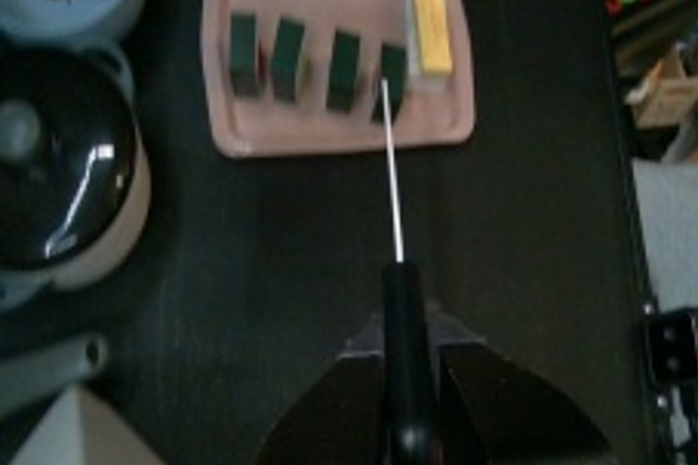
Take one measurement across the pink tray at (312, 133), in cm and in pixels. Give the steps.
Actual size ≈ 22.9 cm
Edges: (201, 46), (468, 46)
Size in the image = 468 − 201 = 267 px
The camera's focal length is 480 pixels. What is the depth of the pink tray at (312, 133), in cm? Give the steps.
Distance from the camera = focal length × actual size / size in the image = 480 × 22.9 / 267 = 41.2 cm
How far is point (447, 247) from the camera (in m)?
0.399
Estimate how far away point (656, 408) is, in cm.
41.2
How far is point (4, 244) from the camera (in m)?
0.266
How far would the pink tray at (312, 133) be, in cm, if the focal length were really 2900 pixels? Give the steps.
Distance from the camera = focal length × actual size / size in the image = 2900 × 22.9 / 267 = 248.7 cm
